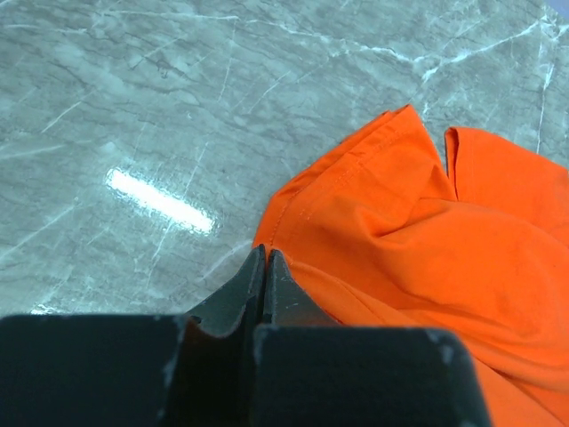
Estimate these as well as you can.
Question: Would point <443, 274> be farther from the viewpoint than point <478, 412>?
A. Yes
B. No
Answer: A

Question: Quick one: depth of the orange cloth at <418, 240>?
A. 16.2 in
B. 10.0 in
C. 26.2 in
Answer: B

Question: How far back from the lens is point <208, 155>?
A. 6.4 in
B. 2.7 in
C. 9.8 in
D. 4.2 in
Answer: C

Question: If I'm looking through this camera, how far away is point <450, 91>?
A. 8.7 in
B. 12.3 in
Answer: B

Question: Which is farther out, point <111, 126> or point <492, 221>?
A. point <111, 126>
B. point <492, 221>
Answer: B

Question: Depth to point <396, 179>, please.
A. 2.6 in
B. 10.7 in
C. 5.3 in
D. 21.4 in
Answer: B

